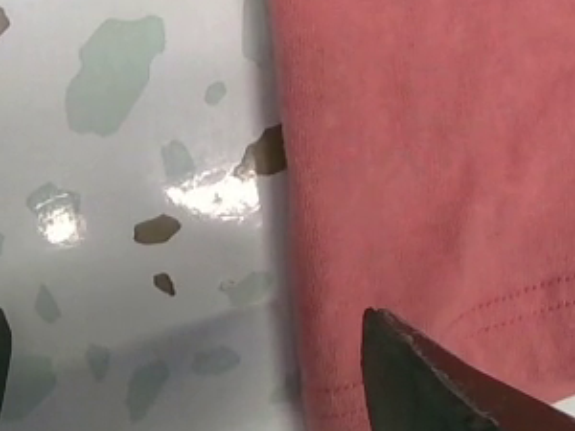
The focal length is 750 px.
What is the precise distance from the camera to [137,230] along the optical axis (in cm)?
15.7

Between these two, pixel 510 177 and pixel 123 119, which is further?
pixel 510 177

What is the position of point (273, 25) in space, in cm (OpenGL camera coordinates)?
(-0.3, 4.0, -15.9)

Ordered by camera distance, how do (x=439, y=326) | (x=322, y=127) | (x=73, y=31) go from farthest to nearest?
(x=439, y=326)
(x=322, y=127)
(x=73, y=31)

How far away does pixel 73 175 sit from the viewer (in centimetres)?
14.9

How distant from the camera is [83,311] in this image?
0.155 metres

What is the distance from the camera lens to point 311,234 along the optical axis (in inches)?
6.65

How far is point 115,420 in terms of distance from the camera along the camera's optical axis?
6.44 inches

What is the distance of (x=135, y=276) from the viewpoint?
0.159 metres

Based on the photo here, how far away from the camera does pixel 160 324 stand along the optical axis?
0.164 metres

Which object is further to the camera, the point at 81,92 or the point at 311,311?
the point at 311,311

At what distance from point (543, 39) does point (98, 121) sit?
0.375 feet

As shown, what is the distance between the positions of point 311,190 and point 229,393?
5.2cm

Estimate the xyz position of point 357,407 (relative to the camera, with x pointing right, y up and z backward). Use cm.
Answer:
(1.6, -4.5, -17.8)

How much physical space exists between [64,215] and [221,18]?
0.174ft

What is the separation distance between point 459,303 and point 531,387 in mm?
33

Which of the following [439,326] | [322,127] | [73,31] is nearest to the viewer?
[73,31]

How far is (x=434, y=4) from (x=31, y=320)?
0.115 metres

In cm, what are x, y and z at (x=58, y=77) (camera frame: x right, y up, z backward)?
(-4.5, 2.7, -14.4)

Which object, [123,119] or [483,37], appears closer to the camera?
[123,119]

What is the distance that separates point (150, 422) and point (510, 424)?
0.098m

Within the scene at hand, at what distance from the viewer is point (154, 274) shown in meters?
0.161

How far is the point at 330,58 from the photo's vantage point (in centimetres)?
16.5
